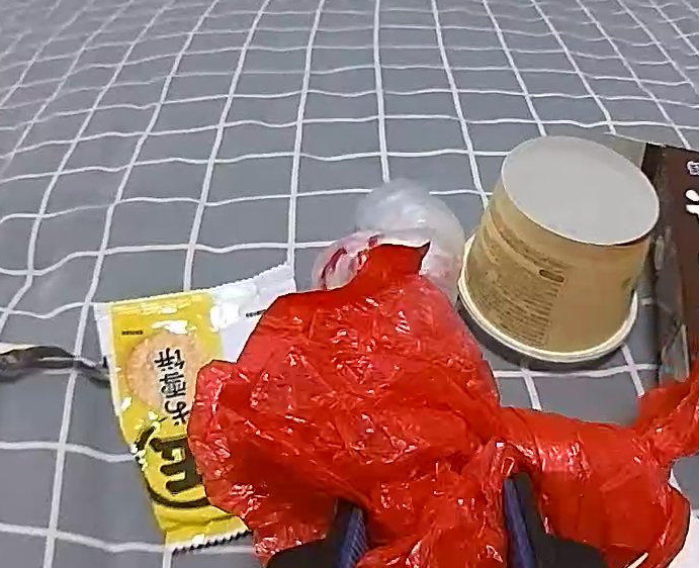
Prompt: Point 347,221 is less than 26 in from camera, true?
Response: Yes.

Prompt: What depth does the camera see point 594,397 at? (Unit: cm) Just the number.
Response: 24.2

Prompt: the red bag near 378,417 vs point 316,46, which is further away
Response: point 316,46

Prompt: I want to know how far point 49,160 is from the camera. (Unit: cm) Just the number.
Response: 36.4

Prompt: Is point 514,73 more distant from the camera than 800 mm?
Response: No.

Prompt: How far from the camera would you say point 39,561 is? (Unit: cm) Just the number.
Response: 19.4

